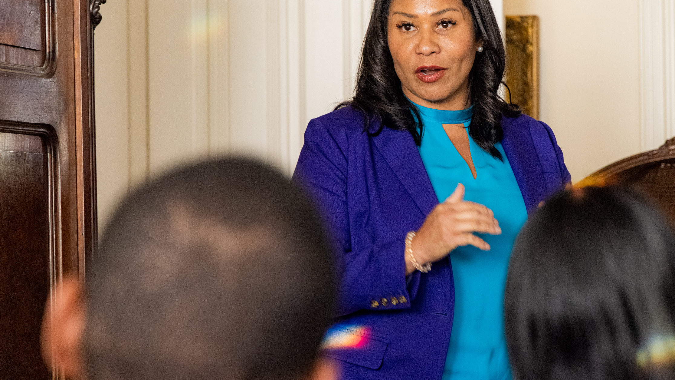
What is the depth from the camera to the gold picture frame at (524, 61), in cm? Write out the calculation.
Opposite edges: (525, 15), (525, 113)
Physical size parallel to the image plane ≈ 19.8 cm
Apparent size = 113 - 15 = 98 px
Focal length ≈ 2750 px
Depth = focal length × physical size / apparent size = 2750 × 19.8 / 98 = 555.6 cm
